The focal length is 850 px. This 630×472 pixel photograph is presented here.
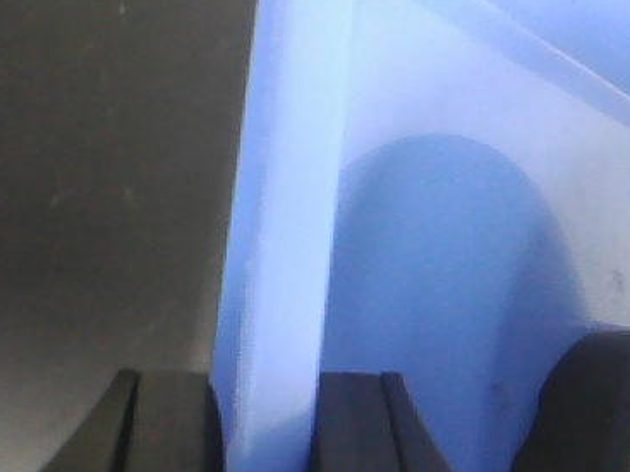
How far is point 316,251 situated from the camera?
0.349 ft

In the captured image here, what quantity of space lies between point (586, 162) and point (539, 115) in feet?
0.08

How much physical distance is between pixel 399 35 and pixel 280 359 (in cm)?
9.9

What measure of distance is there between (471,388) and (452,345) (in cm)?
1.1

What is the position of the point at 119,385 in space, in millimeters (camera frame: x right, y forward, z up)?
(-24, 102, -18)

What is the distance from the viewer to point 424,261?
18.8cm

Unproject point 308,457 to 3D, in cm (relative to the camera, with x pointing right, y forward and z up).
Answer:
(-0.1, 9.9, -2.6)

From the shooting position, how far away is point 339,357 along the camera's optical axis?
174mm

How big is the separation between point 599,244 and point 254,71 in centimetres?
14.5

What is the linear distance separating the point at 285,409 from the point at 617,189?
165 mm

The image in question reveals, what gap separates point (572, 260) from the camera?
0.22m

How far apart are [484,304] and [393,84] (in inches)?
2.20

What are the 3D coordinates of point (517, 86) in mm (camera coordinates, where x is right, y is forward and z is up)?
(48, 204, 35)

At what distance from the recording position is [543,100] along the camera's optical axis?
0.692 ft

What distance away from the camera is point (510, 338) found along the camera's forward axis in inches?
7.95

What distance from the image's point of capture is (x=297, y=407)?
0.326ft

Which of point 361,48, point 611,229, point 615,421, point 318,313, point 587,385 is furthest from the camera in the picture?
point 611,229

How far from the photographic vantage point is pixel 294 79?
110 millimetres

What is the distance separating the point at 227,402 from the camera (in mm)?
102

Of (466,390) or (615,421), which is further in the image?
(466,390)

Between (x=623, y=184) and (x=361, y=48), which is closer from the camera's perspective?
(x=361, y=48)

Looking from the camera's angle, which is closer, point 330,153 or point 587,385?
point 330,153

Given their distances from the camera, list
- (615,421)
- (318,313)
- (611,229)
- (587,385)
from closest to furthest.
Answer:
(318,313), (615,421), (587,385), (611,229)
